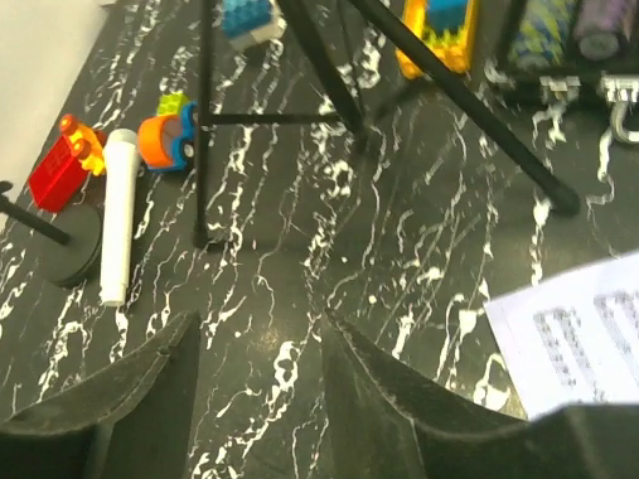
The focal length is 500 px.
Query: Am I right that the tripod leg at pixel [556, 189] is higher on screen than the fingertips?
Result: yes
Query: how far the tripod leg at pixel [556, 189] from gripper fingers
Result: 32.2 cm
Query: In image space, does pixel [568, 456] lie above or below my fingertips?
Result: below
